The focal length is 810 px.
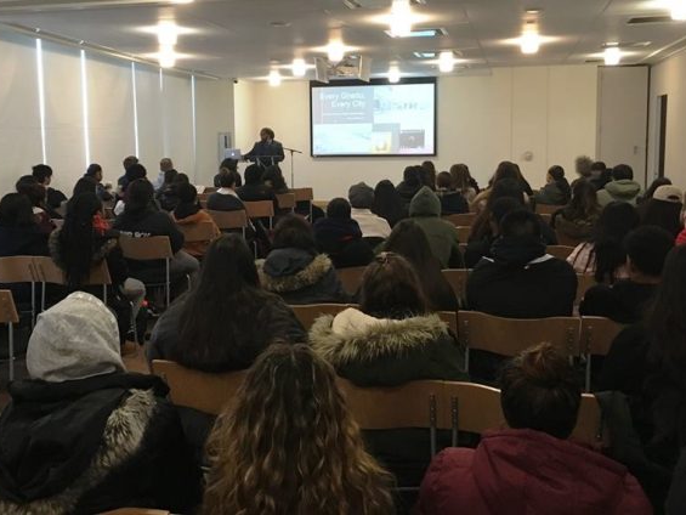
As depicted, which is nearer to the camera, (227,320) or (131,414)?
(131,414)

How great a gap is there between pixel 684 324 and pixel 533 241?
126cm

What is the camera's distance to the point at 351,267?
518cm

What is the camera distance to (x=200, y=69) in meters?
14.5

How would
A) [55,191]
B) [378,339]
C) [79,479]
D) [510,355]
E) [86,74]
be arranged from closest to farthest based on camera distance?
[79,479], [378,339], [510,355], [55,191], [86,74]

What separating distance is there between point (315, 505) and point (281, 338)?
1.37 m

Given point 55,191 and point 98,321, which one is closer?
point 98,321

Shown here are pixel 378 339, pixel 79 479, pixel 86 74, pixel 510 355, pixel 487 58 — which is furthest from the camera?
pixel 487 58

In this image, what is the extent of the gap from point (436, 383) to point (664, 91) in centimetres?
1360

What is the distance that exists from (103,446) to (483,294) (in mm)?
2221

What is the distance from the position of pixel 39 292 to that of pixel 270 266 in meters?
2.20

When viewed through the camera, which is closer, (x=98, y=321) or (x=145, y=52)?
(x=98, y=321)

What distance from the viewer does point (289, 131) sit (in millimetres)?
18020

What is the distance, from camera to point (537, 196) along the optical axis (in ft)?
29.3

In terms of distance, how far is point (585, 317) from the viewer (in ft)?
11.3

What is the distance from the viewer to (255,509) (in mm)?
1577

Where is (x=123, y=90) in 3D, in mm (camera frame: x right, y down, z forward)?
(-3482, -2646, 12716)

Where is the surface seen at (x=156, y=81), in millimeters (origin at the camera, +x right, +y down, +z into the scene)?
(-3240, -3040, 13919)

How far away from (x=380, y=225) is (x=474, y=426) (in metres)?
4.33

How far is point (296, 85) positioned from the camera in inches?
700

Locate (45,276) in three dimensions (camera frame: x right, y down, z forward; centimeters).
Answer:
(-197, 12, 529)

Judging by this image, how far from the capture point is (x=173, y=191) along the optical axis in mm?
8032

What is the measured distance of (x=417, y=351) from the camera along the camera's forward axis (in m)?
2.54
